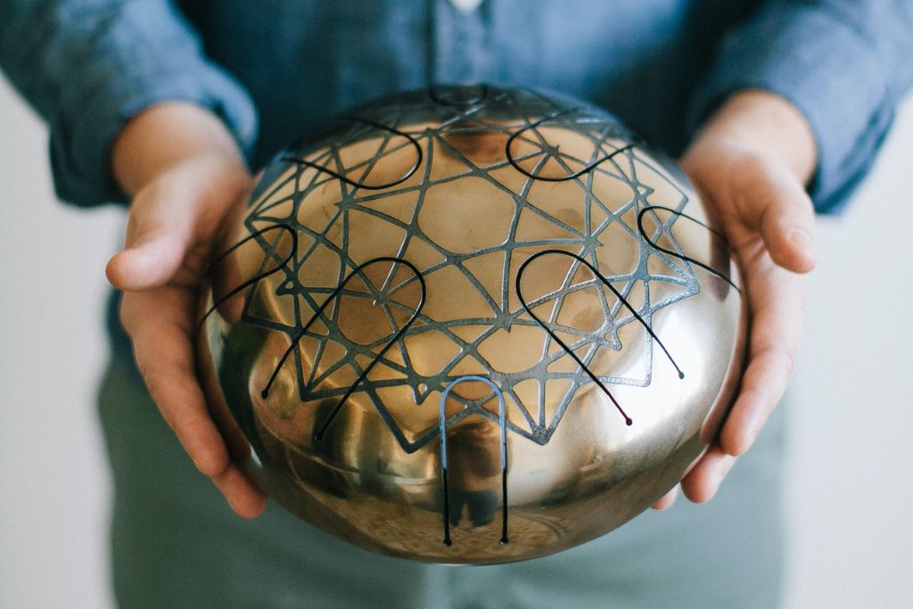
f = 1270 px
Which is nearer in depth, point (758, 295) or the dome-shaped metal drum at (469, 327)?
The dome-shaped metal drum at (469, 327).
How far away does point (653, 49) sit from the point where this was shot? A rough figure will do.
Approximately 0.72 meters.
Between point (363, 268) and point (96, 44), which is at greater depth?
Point (96, 44).
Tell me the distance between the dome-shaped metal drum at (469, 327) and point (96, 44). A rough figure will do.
Approximately 0.33 meters.
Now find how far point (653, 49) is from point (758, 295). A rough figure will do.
Approximately 0.19 meters.
